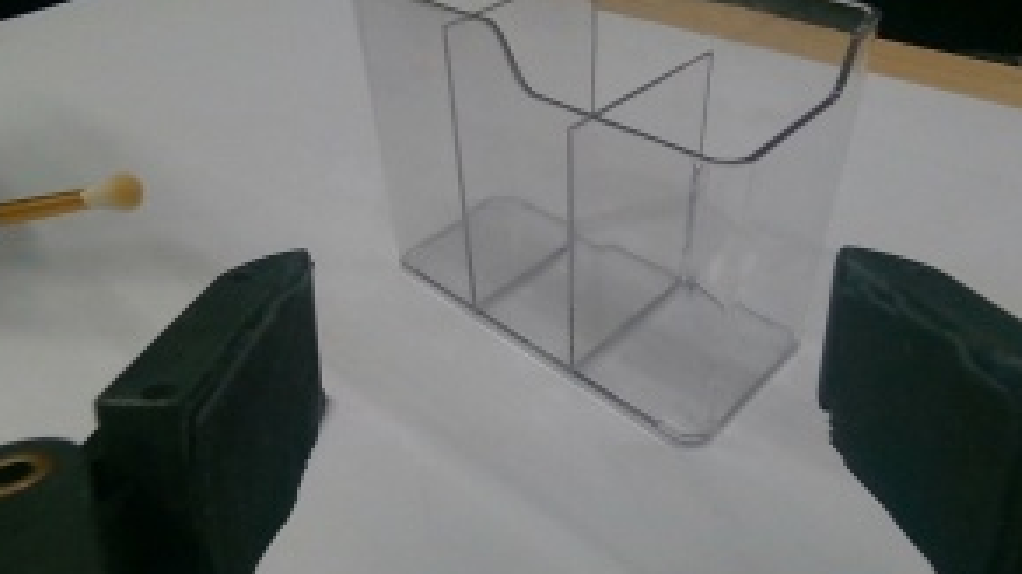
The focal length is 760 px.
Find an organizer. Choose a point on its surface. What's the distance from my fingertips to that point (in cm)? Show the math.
Where the fingertips would meet: pixel (566, 306), depth ≈ 11.2 cm
Organizer: pixel (673, 54), depth ≈ 21.4 cm
Ahead = object depth - fingertip depth = 21.4 - 11.2 = 10.2 cm
Right of the fingertips ≈ 3.9 cm
Down from the fingertips ≈ -6.4 cm
Straight-line distance = √(ahead² + right² + down²) = √(10.2² + 3.9² + (-6.4)²) = 12.7 cm
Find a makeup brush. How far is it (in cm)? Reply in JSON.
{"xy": [113, 194], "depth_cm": 25.9}
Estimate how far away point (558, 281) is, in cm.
20.3
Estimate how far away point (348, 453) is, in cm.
20.3
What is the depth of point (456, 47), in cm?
18.7
